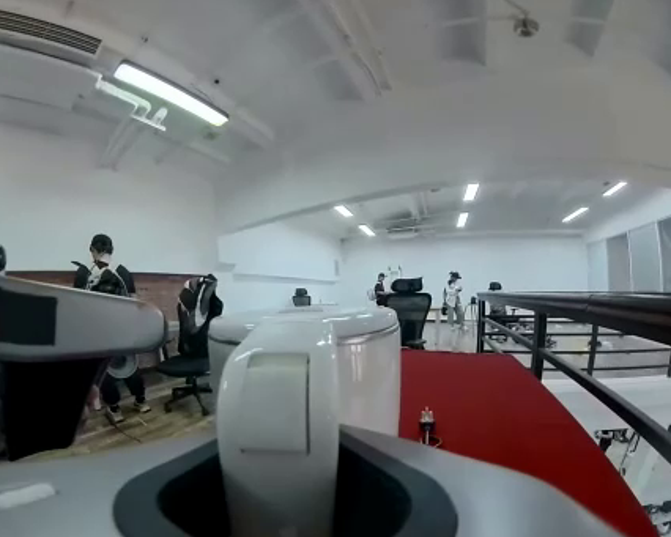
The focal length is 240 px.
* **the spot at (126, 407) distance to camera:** 1.44 metres
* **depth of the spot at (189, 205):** 2.98 metres
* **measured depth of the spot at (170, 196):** 2.72 metres
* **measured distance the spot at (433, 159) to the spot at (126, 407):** 3.80 metres
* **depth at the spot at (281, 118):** 2.71 metres
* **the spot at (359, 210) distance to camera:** 5.32 metres
